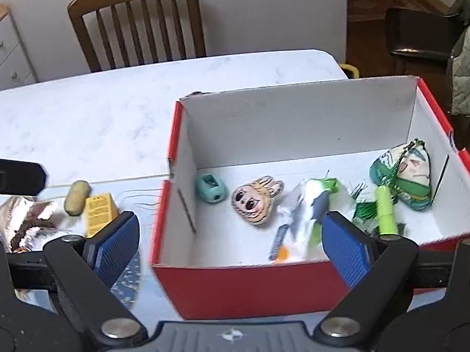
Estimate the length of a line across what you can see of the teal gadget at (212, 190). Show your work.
Real size: about 4.0 cm
Edges: (198, 176), (222, 201)
Size in the image = sqrt((222 - 198)^2 + (201 - 176)^2) = 35 px
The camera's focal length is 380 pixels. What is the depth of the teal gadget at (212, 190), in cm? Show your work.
Depth = focal length * real size / size in the image = 380 * 4.0 / 35 = 43.4 cm
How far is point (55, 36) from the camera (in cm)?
131.0
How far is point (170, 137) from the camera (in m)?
0.359
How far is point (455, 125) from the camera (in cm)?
152.0
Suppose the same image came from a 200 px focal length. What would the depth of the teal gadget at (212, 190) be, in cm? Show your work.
Depth = focal length * real size / size in the image = 200 * 4.0 / 35 = 22.9 cm
